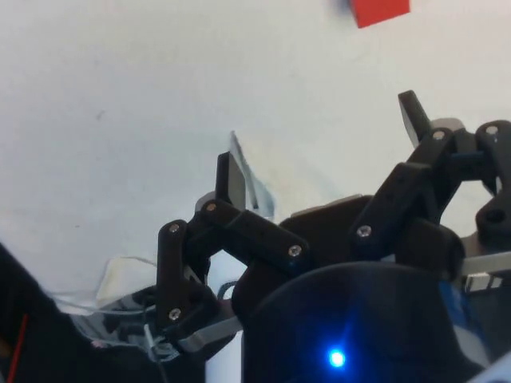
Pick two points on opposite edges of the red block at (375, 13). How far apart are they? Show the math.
Actual size ~ 4.5 cm
Endpoints: (354, 13), (404, 13)
Size in the image = 404 - 354 = 50 px
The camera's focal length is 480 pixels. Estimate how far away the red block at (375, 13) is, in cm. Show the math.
Depth = focal length * actual size / size in the image = 480 * 4.5 / 50 = 43.2 cm
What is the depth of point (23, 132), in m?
0.578
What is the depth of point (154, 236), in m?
0.744
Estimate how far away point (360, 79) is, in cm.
55.6
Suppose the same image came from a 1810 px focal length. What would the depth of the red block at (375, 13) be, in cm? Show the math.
Depth = focal length * actual size / size in the image = 1810 * 4.5 / 50 = 162.9 cm
